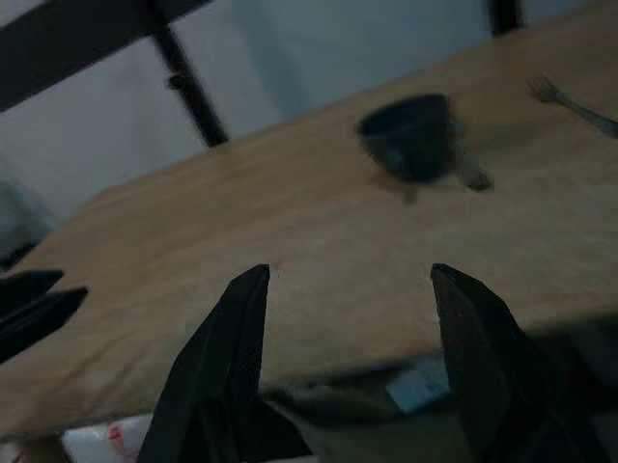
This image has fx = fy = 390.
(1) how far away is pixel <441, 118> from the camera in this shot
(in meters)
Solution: About 0.364 metres.
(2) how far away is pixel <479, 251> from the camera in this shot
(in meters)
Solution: About 0.258 metres.
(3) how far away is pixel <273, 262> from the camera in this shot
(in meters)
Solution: About 0.360 metres.
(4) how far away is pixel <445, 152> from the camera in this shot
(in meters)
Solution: About 0.385 metres.
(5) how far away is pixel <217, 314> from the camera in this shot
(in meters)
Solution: About 0.083 metres.
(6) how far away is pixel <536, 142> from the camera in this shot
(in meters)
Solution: About 0.347 metres.
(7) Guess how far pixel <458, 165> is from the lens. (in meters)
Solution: The depth is 0.371 metres.
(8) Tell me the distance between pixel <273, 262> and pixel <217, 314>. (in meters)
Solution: About 0.278 metres.
